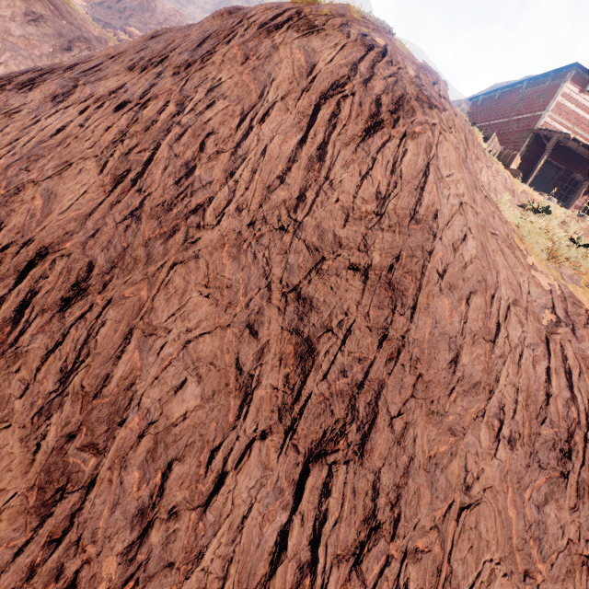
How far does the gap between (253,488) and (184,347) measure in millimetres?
1698

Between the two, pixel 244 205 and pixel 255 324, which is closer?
pixel 255 324

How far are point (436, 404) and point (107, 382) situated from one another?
3.76 metres

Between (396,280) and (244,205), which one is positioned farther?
(244,205)

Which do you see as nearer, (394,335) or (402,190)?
(394,335)

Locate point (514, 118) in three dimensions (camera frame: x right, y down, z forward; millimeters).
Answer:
(12946, -10351, 17297)

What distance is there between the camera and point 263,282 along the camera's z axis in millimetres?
3654

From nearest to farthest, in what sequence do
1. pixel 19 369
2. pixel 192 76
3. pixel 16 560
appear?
pixel 16 560 < pixel 19 369 < pixel 192 76

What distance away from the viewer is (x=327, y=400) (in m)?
3.39

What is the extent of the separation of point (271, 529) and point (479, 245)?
14.0ft

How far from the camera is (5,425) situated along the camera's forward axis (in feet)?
10.2

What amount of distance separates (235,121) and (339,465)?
4.83 m

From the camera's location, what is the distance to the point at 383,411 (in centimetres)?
337

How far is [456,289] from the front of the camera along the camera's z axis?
3746 mm

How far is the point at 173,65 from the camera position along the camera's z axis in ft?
18.7

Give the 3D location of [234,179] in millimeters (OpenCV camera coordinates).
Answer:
(-836, -1601, 4082)

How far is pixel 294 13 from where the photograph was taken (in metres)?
5.61

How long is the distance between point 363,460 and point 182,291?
9.39ft

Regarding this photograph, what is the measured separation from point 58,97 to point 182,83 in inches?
124

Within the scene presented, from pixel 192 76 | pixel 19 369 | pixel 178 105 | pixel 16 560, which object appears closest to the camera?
pixel 16 560

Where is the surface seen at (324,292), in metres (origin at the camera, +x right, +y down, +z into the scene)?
(0.37, -0.03, 3.64)

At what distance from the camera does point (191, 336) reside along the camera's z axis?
347 cm

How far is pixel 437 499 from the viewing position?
128 inches
